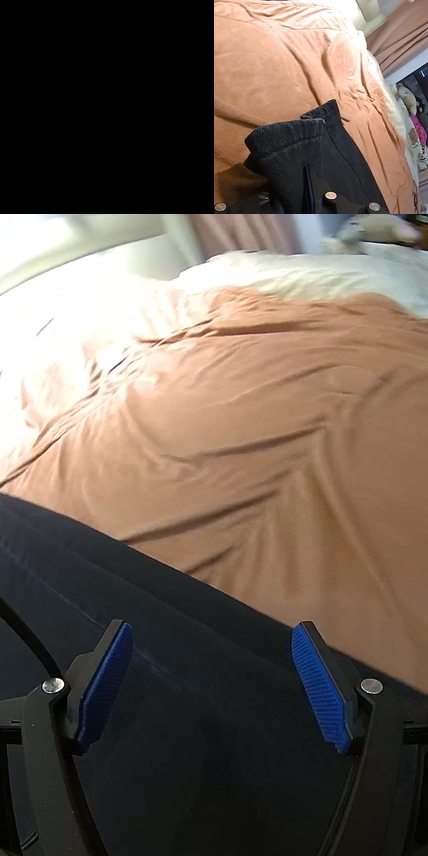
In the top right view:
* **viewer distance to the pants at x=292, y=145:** 9.6 cm
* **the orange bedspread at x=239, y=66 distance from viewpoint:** 17.2 cm
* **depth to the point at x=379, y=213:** 5.6 cm
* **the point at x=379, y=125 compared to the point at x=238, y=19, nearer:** the point at x=238, y=19
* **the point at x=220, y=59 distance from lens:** 14.9 cm
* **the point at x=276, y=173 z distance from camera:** 7.9 cm
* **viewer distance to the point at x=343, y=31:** 49.7 cm
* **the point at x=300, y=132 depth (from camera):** 10.6 cm
